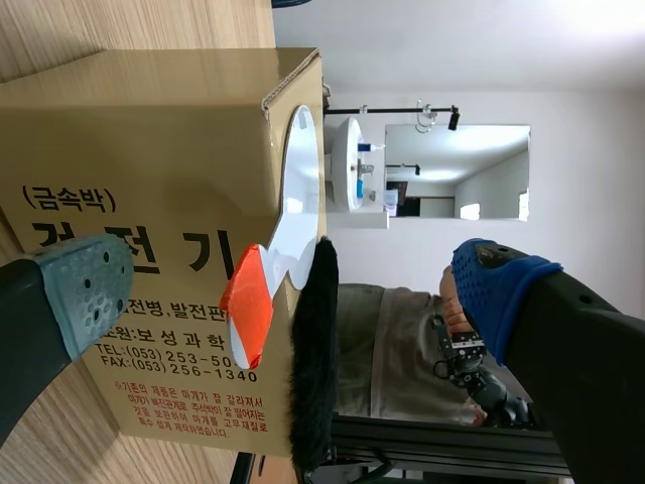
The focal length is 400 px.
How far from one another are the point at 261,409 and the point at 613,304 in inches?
110.09

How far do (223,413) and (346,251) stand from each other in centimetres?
237.1

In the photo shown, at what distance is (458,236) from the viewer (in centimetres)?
246.1

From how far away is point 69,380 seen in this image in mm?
174

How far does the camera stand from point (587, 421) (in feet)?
0.227

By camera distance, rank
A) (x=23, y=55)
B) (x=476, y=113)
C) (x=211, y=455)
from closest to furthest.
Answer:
(x=23, y=55) < (x=211, y=455) < (x=476, y=113)

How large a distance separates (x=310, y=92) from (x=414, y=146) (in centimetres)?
253.0

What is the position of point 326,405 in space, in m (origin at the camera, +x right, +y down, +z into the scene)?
(-0.001, 0.076, 0.179)

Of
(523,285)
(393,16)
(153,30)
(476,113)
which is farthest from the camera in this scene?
(476,113)

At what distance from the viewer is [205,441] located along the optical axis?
0.650 feet

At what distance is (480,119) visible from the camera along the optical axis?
239.4 centimetres

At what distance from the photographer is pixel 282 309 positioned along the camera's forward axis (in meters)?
0.141

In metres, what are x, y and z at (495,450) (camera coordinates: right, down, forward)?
(0.320, 0.405, 0.748)

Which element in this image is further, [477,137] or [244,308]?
[477,137]

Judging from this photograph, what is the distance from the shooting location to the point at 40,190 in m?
0.128

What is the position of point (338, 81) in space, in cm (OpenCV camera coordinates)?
(5.5, -91.6, 227.1)

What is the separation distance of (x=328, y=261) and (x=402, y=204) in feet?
8.108

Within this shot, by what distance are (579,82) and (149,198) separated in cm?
268.7

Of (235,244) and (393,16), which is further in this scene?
(393,16)

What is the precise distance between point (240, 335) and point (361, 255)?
246.0 centimetres

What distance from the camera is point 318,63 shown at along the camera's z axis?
0.175m

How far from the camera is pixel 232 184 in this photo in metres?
0.116

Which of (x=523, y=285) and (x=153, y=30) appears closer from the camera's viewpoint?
(x=523, y=285)
